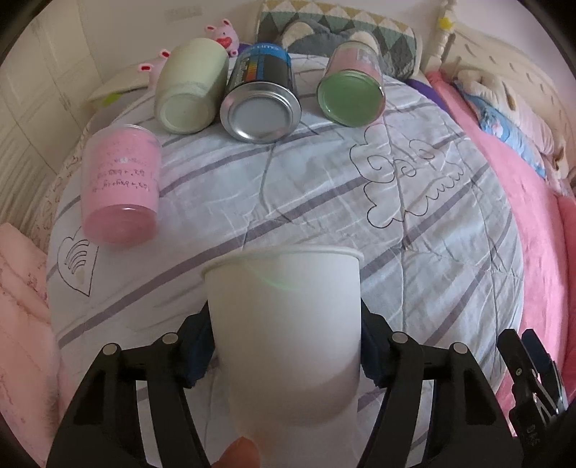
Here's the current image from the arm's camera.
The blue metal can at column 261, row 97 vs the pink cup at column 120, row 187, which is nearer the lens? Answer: the pink cup
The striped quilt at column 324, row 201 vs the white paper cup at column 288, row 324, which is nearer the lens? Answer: the white paper cup
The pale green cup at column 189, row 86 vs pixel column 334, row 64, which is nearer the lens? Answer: the pale green cup at column 189, row 86
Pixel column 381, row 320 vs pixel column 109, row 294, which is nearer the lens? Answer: pixel column 381, row 320
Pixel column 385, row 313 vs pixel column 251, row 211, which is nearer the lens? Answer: pixel column 385, row 313
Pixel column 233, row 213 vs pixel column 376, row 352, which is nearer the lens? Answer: pixel column 376, row 352
